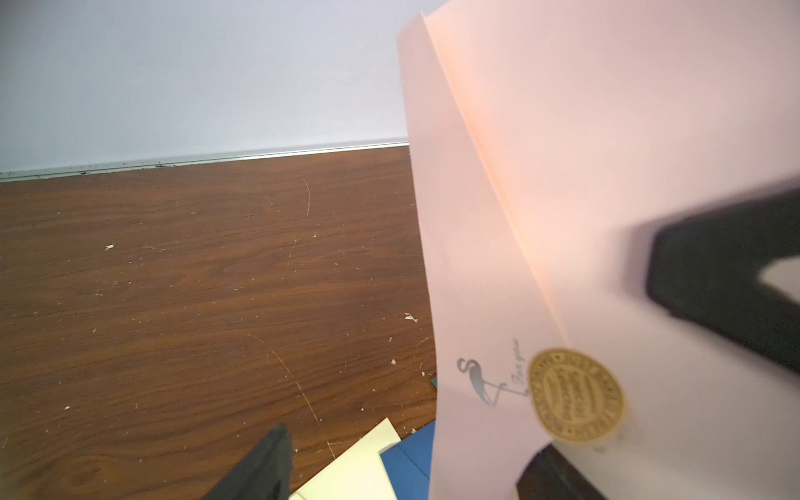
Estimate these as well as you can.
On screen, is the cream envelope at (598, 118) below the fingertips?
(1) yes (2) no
(2)
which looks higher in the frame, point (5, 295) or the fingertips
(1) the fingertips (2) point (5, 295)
(2)
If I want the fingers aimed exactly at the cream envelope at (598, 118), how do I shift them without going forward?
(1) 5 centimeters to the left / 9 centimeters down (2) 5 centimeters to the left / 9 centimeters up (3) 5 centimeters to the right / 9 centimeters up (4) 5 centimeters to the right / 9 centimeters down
(3)
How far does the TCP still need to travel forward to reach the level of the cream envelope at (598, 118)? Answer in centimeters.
1 centimeter
